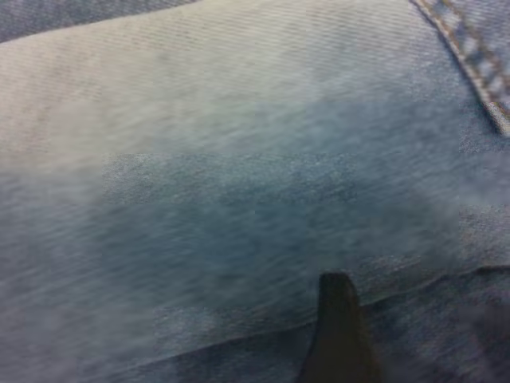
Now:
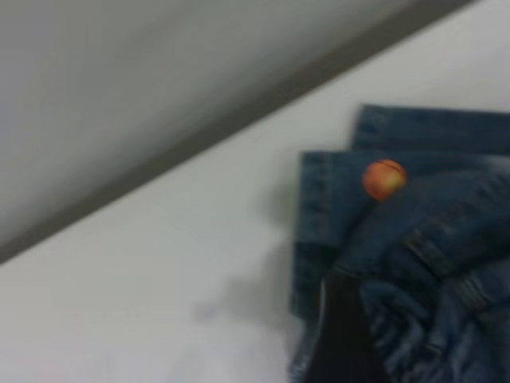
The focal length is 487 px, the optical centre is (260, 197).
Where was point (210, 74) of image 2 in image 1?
out of view
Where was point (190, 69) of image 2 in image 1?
out of view
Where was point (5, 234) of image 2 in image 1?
out of view
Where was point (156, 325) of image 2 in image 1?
out of view
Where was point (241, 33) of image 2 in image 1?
out of view
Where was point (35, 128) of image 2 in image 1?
out of view
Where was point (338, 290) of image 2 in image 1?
on the gripper
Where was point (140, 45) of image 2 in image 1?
out of view
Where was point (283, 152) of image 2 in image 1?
out of view
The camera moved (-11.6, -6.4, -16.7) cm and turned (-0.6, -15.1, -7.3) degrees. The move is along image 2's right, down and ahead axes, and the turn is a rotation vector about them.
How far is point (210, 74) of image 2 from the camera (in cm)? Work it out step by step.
Same point in image 1: out of view, so can't triangulate
Depth by eye ≈ 41.3 cm
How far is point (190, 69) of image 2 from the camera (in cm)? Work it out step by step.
Same point in image 1: out of view, so can't triangulate
Depth by eye ≈ 39.8 cm
